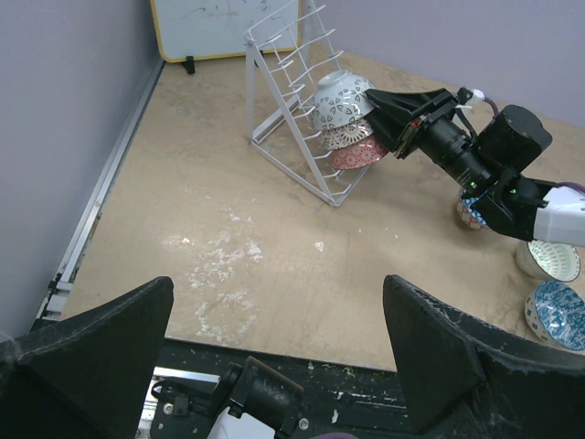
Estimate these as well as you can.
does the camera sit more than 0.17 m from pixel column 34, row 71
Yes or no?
yes
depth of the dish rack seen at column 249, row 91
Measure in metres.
0.576 m
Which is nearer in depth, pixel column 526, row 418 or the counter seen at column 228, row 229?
pixel column 526, row 418
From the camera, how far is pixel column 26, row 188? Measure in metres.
0.404 m
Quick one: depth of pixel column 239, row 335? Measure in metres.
0.500 m
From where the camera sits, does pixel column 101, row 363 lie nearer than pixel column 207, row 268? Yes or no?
yes
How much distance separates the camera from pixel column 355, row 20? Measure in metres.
0.798 m
